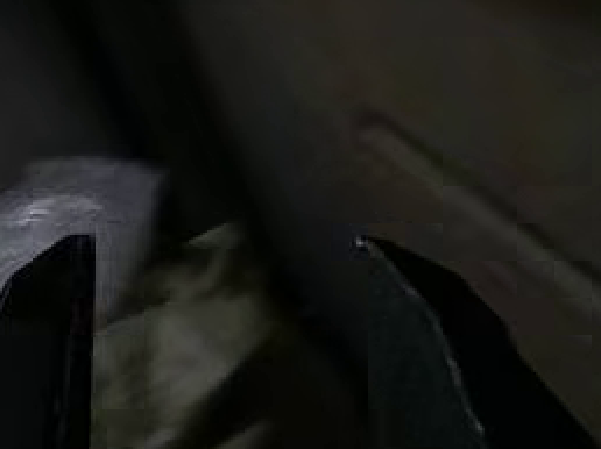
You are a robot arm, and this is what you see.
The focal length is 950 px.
Distance (the surface at (222, 145), the surface at (22, 80)) = 0.277 metres
distance from camera to the surface at (31, 82) = 0.931 metres
closer to viewer the surface at (22, 80) vs the surface at (71, 310) = the surface at (71, 310)
sensor-to-surface at (222, 145) distance = 0.776 metres
the surface at (57, 317) z-depth = 0.088 metres
